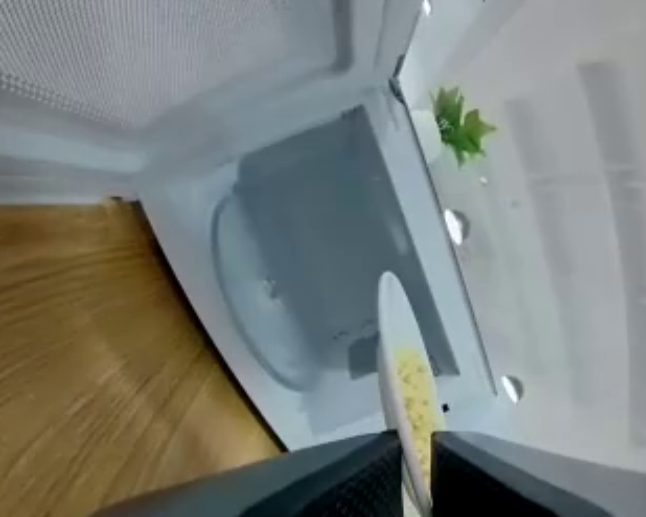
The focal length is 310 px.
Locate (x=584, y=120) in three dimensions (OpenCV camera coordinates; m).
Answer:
(2.709, -1.589, 2.529)

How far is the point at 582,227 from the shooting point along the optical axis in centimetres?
316.1

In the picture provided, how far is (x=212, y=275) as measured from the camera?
289mm

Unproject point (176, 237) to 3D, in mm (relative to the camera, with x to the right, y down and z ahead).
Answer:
(-129, -19, 281)

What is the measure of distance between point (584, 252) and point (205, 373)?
461.3cm

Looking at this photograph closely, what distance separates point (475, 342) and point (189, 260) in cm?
28.1

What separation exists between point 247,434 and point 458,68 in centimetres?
283.1

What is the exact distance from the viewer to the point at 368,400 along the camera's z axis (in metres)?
0.338

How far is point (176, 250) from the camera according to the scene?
0.924ft

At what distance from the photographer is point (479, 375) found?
0.292m

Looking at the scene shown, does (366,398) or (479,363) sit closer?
(479,363)

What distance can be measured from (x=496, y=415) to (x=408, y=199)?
244 millimetres

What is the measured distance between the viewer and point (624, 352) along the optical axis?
286.4cm

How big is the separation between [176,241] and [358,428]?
0.828ft

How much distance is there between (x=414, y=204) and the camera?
0.851 ft

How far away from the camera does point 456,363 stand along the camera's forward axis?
0.290 metres

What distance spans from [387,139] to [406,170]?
3.0 cm

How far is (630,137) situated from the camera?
200.8 cm

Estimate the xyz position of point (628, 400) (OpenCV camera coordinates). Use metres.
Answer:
(4.270, 2.080, 2.918)
